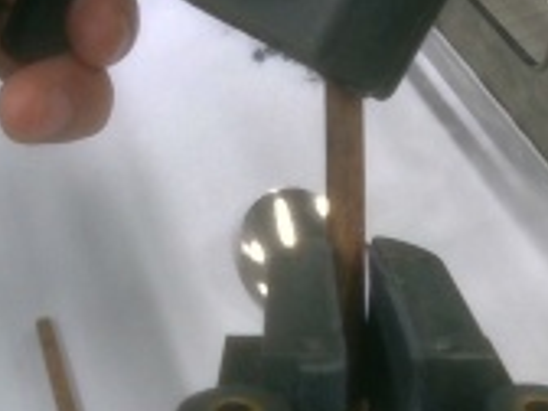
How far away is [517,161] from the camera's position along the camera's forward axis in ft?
0.867

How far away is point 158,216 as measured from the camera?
26.1cm

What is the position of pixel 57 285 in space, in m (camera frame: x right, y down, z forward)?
(-0.075, 0.028, 0.246)

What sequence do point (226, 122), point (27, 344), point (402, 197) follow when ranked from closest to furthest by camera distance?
point (27, 344) < point (402, 197) < point (226, 122)

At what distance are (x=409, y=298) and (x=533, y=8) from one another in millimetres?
210

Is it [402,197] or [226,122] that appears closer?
[402,197]

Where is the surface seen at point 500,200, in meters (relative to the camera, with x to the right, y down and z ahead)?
(0.082, -0.001, 0.254)

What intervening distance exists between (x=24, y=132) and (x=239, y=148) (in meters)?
0.131

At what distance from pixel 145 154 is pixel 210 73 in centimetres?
5.0

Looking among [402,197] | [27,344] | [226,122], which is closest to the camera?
[27,344]

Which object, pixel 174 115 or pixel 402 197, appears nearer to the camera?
pixel 402 197

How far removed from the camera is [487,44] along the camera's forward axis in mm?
273

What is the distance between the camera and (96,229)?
26.0cm

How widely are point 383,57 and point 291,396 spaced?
52 mm

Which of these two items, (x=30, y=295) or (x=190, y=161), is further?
(x=190, y=161)

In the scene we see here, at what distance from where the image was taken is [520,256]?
23.9cm

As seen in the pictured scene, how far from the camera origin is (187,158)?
27.7cm

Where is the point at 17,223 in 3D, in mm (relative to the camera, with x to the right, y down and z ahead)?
(-94, 7, 264)

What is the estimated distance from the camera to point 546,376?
0.213 metres

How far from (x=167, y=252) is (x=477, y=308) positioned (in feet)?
0.353

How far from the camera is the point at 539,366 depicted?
0.215 meters

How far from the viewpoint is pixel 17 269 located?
0.826 feet

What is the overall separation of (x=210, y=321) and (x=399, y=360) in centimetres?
16.2
